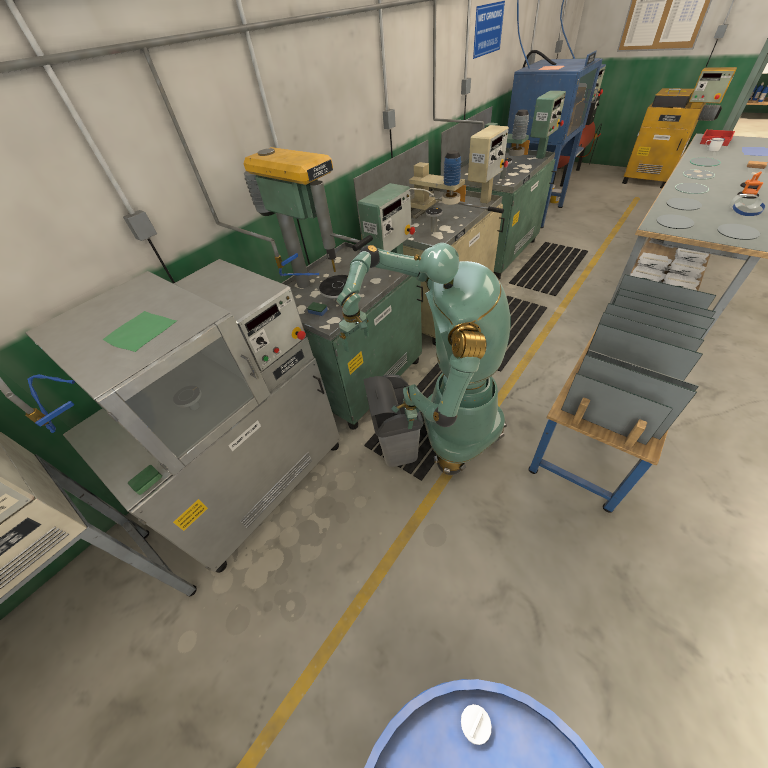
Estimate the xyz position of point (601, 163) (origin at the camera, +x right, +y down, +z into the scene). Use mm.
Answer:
(3107, -3150, 5215)

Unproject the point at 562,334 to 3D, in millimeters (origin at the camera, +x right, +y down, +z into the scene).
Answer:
(1402, -389, 2866)

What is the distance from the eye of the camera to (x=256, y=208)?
1.926 metres

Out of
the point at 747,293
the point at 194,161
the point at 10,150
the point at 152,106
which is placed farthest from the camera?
the point at 747,293

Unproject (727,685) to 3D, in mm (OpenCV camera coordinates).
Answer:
(1333, 1170, 1417)

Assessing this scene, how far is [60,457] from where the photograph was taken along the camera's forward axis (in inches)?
68.66

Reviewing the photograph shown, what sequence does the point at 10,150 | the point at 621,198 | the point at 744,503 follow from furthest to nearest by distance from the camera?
1. the point at 621,198
2. the point at 744,503
3. the point at 10,150

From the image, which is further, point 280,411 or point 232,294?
point 280,411

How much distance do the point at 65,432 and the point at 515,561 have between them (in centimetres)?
223.8

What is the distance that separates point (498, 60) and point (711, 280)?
2.761 metres

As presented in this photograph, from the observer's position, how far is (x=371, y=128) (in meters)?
2.484

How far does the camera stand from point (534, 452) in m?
2.183

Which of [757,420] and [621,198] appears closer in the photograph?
[757,420]

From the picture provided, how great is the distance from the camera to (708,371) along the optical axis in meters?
2.481

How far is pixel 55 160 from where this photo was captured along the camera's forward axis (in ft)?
4.396

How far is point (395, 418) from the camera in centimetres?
181.6

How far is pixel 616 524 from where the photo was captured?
186.0 centimetres

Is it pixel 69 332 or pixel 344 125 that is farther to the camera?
pixel 344 125

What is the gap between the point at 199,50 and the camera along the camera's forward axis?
1554 mm

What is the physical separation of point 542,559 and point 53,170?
2.619m

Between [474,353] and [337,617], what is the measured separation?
1368 mm

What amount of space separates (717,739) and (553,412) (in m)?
1.289

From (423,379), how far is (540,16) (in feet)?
13.178
